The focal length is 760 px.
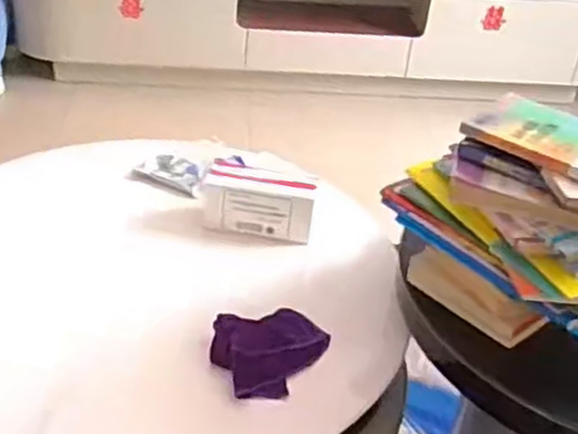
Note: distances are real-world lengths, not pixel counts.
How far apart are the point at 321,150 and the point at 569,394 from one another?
1781mm

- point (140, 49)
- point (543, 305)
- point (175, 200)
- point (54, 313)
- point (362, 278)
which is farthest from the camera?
point (140, 49)

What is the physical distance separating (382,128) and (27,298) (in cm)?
173.1

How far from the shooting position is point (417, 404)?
4.931ft

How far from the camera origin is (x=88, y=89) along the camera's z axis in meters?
2.642

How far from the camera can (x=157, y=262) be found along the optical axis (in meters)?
1.224

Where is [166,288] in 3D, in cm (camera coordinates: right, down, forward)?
(-19.4, 11.3, 119.2)

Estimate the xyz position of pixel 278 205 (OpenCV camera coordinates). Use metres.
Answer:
(-0.017, -0.018, 1.190)

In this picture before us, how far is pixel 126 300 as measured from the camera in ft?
3.763

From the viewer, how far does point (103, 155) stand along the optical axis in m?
1.376

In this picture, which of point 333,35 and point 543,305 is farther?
point 333,35

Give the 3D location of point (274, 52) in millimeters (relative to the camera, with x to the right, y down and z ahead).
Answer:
(-51, -569, 2597)

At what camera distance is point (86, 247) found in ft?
4.005

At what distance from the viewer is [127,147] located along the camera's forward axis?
1.403 meters

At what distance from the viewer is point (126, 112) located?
265.2 cm

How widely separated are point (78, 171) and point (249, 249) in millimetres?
353

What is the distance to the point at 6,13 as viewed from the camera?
247.4 centimetres

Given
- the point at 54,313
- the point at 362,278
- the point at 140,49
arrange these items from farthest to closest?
the point at 140,49 > the point at 362,278 > the point at 54,313

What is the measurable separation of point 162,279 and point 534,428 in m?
0.590

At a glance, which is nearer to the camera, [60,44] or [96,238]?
[96,238]

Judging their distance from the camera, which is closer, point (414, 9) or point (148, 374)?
point (148, 374)

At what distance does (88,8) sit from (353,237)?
1.562m

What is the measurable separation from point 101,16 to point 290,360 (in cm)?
180.6
